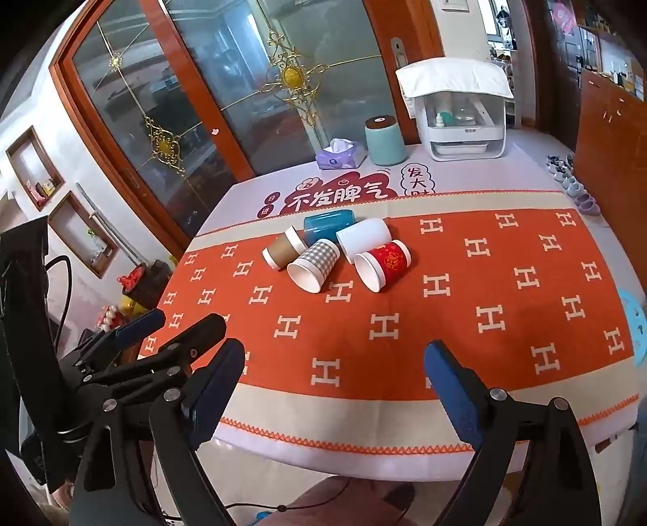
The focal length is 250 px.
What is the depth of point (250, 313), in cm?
49.7
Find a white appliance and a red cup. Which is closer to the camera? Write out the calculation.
White appliance: at (455, 99), depth ≈ 48.2 cm
Red cup: at (380, 265), depth ≈ 39.3 cm
Depths: 39.3 < 48.2
Answer: red cup
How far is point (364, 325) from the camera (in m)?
0.41
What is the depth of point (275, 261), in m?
0.51
